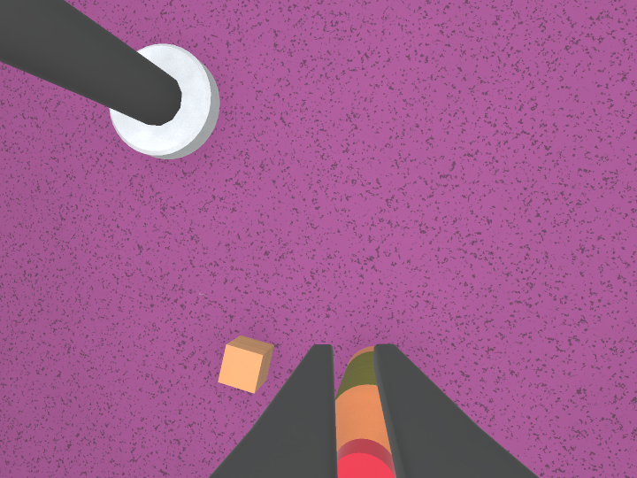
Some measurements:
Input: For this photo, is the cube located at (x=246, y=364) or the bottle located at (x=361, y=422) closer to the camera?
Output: bottle
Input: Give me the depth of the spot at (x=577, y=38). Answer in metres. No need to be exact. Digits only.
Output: 0.30
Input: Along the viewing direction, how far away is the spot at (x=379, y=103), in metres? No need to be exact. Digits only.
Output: 0.32
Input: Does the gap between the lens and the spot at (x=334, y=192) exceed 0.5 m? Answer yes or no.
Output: No
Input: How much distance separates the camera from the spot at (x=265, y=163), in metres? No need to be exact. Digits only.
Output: 0.34
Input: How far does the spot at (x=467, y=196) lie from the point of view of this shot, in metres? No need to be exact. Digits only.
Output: 0.31
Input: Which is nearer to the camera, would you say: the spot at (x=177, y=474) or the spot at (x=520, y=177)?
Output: spot at (x=520, y=177)
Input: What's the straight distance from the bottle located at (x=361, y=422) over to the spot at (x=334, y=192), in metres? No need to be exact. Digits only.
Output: 0.18
